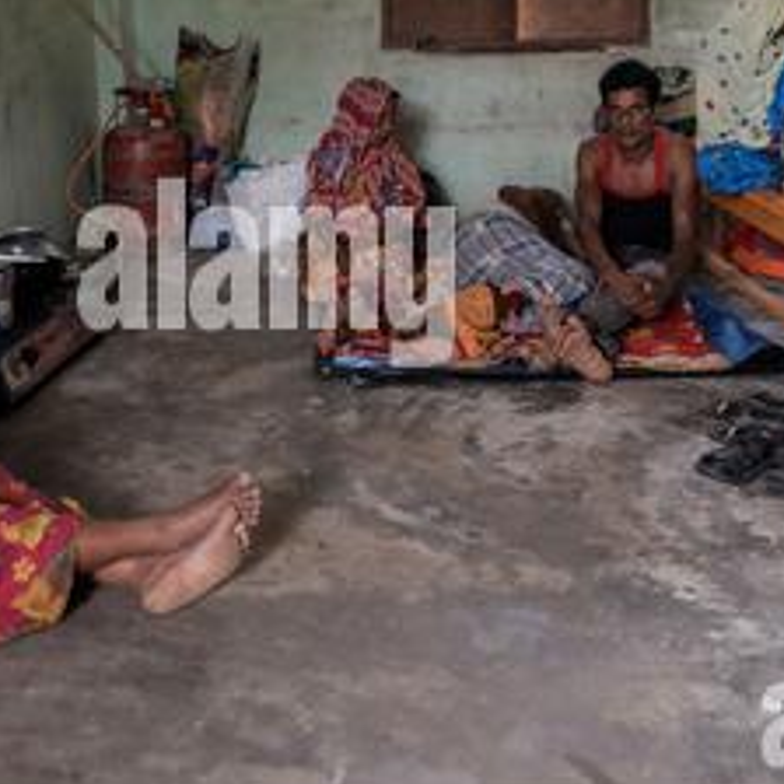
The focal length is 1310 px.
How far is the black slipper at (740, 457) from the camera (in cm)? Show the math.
Edges: (710, 478), (774, 437)
Physical size across the line of sight ≈ 22.0 cm
Size in the image = √((774 − 710)² + (478 − 437)²) = 76 px
Distance from the camera = focal length × physical size ÷ size in the image = 1310 × 22.0 ÷ 76 = 379.2 cm
